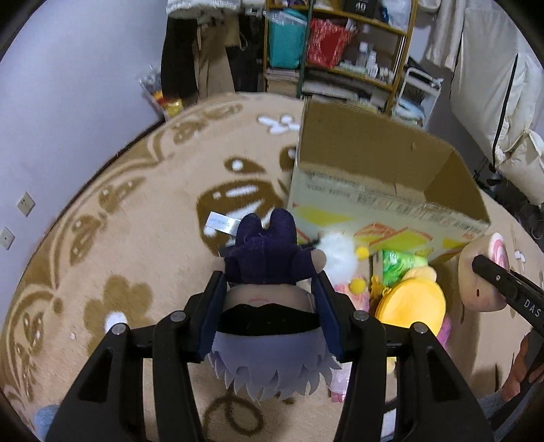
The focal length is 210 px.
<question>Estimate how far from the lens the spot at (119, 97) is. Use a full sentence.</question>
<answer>In camera coordinates, the spot at (119, 97) has a depth of 73.1 cm.</answer>
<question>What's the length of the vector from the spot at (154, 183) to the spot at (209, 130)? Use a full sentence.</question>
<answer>The segment joining the spot at (154, 183) and the spot at (209, 130) has a length of 14.7 cm.</answer>
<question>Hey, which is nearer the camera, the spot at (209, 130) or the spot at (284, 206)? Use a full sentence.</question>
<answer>Weighing the spot at (209, 130) against the spot at (284, 206) for camera distance, the nearer is the spot at (284, 206).</answer>
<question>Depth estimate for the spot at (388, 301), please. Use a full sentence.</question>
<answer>Along the camera's viewing axis, the spot at (388, 301) is 16.4 cm out.</answer>
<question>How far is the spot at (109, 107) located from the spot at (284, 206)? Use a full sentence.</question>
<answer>The direct distance between the spot at (109, 107) and the spot at (284, 206) works out to 109.8 cm.</answer>
